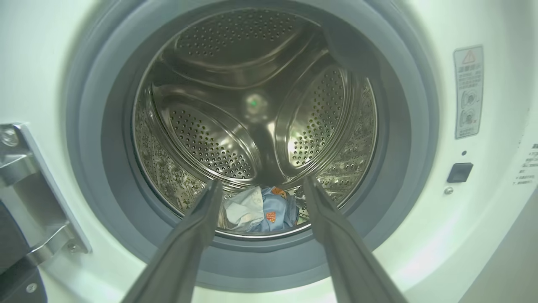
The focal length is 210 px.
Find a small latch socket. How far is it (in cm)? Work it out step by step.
Pixel: (459, 171)
Opposite edges: (455, 182), (464, 162)
Apparent span = √((464 − 455)² + (182 − 162)²) = 22 px
Actual span ≈ 2.2 cm
Distance from the camera = focal length × actual span / apparent span = 210 × 2.2 / 22 = 21.0 cm
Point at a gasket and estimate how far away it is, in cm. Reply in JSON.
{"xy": [395, 126], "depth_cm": 19.2}
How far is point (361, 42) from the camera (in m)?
0.151
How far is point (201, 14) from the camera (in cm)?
13.6
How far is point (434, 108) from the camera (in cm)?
16.7
